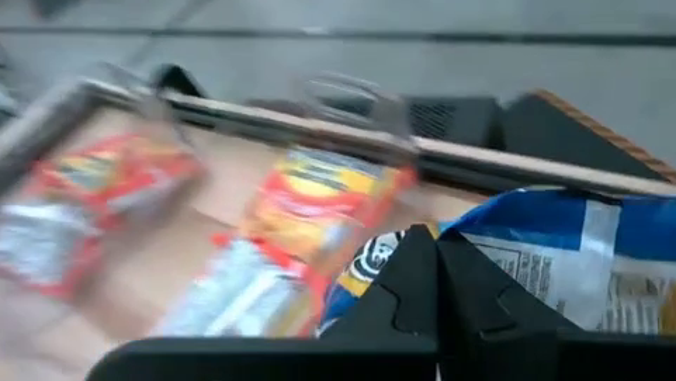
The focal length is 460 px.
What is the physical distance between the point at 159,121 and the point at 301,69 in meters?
1.777

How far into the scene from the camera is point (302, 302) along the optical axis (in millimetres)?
301

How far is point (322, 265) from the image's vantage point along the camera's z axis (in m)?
0.318

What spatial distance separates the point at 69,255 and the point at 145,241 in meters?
0.064

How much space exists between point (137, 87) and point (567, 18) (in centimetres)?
176.0

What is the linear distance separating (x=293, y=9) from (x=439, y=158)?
107.36 inches

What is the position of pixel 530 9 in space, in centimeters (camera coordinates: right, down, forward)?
(85.6, -80.6, 191.0)

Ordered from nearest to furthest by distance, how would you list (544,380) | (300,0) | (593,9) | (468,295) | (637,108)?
(544,380) → (468,295) → (637,108) → (593,9) → (300,0)

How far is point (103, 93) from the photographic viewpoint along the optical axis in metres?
0.711

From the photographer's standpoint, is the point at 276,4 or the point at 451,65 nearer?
the point at 451,65

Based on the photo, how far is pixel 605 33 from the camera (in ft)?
5.346

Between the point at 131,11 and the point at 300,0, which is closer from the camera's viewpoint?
the point at 300,0

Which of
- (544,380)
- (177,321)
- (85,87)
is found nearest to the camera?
(544,380)

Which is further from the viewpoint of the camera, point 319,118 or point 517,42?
point 517,42

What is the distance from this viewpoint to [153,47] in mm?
3218

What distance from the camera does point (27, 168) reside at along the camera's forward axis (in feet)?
2.221

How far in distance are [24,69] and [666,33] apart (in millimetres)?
4386

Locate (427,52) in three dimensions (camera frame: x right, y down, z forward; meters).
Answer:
(0.407, -0.619, 1.992)

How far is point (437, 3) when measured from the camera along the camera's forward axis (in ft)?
7.339

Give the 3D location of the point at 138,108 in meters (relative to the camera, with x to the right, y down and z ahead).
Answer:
(-0.273, -0.113, 0.651)

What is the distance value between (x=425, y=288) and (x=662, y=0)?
213.0cm

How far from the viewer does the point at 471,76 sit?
177.6cm

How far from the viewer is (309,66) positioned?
2.298m
